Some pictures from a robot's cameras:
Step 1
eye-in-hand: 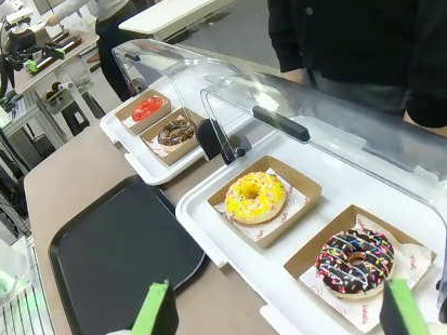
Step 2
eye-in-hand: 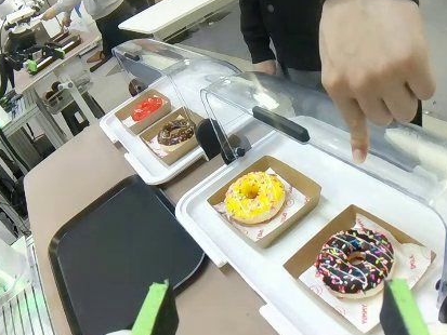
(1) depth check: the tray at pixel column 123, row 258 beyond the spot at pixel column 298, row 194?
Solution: Yep.
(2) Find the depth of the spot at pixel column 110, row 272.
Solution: Approx. 67.3 centimetres.
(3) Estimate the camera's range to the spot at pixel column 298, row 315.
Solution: Approx. 42.9 centimetres.
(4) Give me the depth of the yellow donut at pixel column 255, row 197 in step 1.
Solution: Approx. 58.1 centimetres.
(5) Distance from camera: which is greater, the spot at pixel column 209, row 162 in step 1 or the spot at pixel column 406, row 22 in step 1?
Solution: The spot at pixel column 209, row 162 in step 1.
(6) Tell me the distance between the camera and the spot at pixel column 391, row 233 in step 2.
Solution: Approx. 43.9 centimetres.
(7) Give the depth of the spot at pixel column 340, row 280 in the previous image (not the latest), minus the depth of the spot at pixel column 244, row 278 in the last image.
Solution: -9.5 centimetres.
